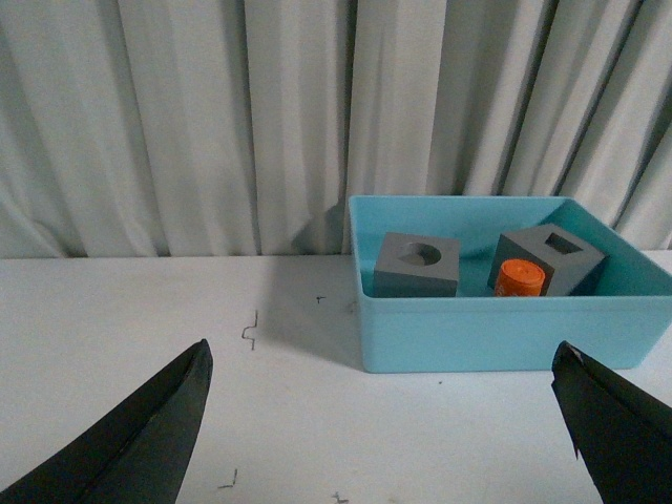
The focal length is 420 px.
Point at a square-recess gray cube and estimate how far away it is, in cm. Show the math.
Pixel: (416, 267)
Opposite edges: (375, 264), (458, 264)
Size in the image = 458 - 375 = 83 px
True size ≈ 8.8 cm
Distance = focal length × true size / size in the image = 420 × 8.8 / 83 = 44.5 cm
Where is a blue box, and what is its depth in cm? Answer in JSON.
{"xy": [473, 331], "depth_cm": 40.1}
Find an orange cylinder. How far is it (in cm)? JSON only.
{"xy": [521, 277], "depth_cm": 44.9}
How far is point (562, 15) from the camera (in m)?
0.471
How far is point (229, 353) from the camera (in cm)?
46.2
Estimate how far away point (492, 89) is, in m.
0.511
